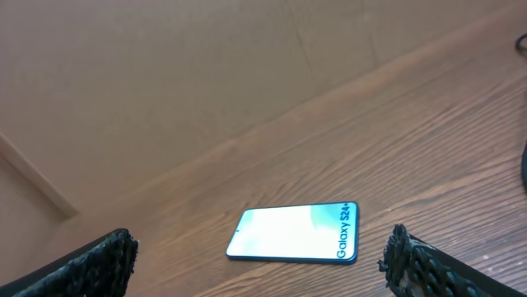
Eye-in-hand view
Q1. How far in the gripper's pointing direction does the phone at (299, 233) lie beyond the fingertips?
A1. 6.3 in.

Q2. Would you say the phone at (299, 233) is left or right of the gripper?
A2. Right.

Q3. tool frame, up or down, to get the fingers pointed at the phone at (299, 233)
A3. Down.

